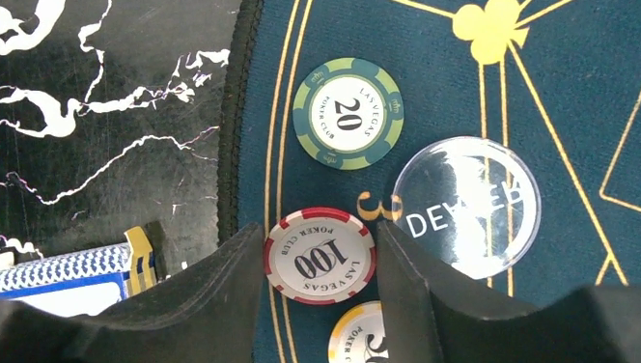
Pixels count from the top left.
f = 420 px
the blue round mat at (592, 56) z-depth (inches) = 5.4
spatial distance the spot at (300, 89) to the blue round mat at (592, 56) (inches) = 4.0
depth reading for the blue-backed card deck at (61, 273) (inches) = 6.4
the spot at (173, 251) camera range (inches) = 6.9
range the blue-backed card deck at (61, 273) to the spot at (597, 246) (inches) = 7.8
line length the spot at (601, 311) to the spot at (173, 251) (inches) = 6.4
